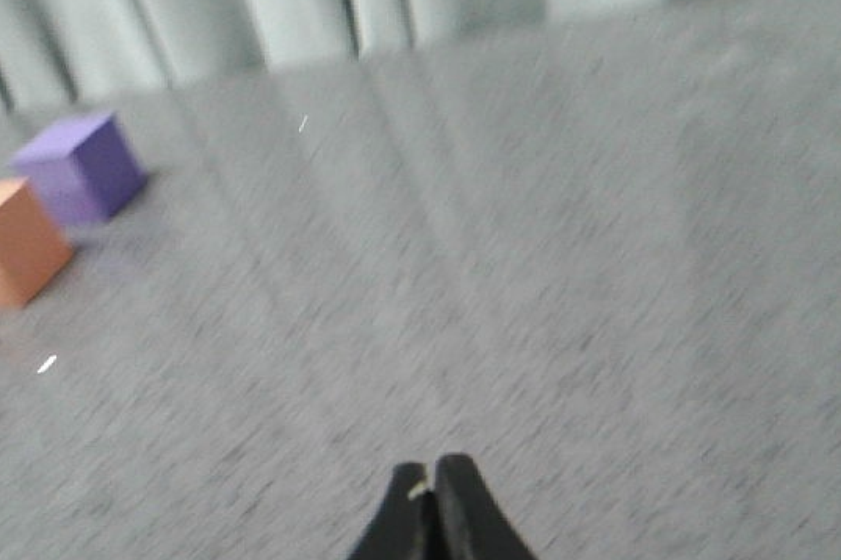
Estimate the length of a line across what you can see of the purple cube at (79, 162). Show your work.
Real size ≈ 8.3 cm
Opposite edges: (51, 126), (118, 210)
Apparent size = √((118 - 51)² + (210 - 126)²) = 107 px
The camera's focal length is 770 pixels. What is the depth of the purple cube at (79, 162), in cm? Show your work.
Depth = focal length · real size / apparent size = 770 · 8.3 / 107 = 59.7 cm
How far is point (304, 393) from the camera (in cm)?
37.5
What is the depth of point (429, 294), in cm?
41.2
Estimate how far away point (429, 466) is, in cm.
31.7
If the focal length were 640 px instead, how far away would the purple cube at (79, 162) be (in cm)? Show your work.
Depth = focal length · real size / apparent size = 640 · 8.3 / 107 = 49.6 cm
